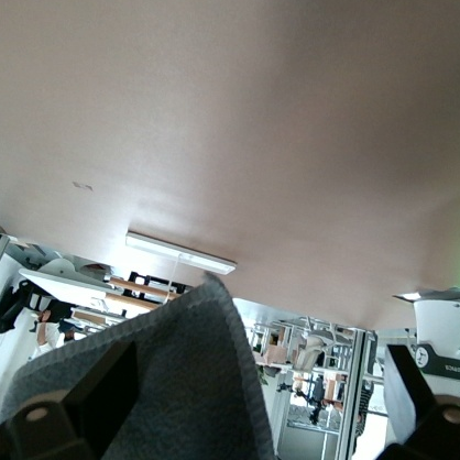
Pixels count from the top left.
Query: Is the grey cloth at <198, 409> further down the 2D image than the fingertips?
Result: yes
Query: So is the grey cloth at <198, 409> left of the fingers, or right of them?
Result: left
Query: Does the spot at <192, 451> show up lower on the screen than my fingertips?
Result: yes
